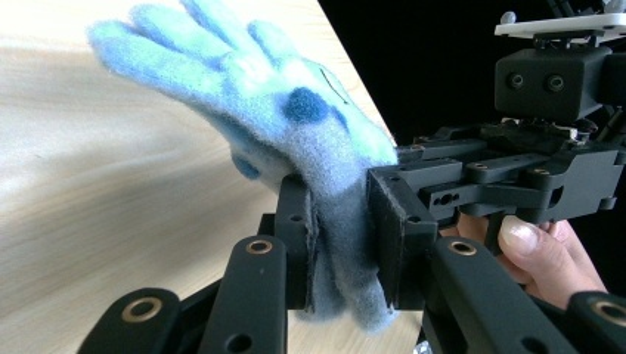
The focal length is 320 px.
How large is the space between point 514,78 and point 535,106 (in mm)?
19

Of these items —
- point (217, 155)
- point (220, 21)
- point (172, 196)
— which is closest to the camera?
point (220, 21)

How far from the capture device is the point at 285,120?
0.09 m

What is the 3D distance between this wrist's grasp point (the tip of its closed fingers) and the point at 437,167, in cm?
4.2

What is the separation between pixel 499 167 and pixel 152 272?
0.16 m

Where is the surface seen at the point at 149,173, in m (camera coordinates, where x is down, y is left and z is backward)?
(-0.002, 0.083, -0.163)

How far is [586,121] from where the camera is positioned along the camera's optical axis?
15.8 cm

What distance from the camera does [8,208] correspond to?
11.6 centimetres

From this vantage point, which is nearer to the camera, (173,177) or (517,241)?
(517,241)

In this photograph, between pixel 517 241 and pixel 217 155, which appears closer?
pixel 517 241

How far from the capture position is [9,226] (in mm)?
114

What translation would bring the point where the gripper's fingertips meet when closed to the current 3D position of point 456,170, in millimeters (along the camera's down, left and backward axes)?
(-10, -47, -13)

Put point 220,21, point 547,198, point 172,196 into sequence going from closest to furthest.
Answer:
1. point 220,21
2. point 547,198
3. point 172,196

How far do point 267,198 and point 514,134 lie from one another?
0.15 metres

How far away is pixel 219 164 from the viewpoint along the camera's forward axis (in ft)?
0.66

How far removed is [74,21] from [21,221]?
10.9cm

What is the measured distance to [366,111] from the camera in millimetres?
426

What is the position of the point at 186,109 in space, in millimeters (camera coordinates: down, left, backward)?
(-42, 78, -198)

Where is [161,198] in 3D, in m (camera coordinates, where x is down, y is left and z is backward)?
(0.011, 0.077, -0.162)

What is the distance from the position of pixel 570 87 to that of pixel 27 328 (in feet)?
0.80

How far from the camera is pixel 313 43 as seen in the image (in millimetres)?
385

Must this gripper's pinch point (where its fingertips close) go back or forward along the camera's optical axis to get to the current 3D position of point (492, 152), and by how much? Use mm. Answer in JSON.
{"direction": "forward", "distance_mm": 55}

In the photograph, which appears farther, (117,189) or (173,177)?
(173,177)

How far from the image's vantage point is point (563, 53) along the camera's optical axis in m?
0.16

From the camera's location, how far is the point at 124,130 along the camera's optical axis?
0.531 feet

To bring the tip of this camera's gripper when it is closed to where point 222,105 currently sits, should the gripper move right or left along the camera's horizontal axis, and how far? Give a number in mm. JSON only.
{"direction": "left", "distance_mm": 35}

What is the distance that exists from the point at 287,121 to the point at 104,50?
0.166 feet
